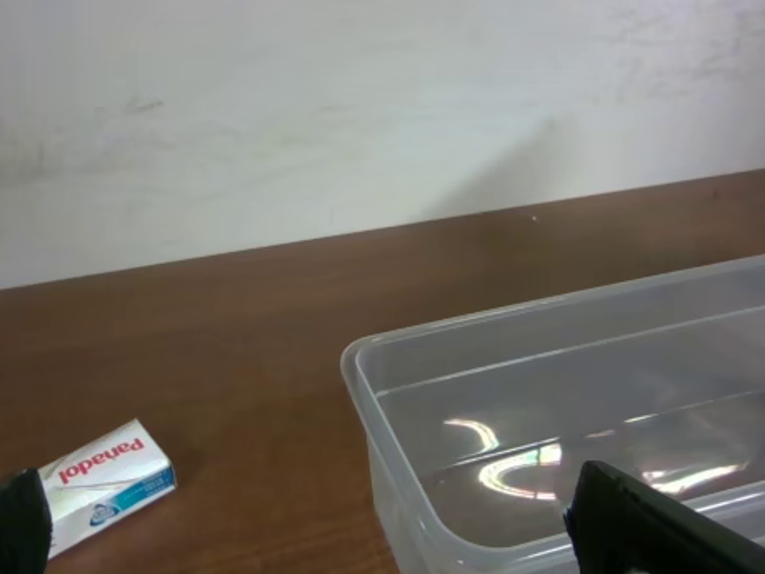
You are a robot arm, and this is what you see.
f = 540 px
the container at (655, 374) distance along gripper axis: 8 in
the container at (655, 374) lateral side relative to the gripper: right
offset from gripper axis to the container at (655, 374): 8 in to the right / 4 in down
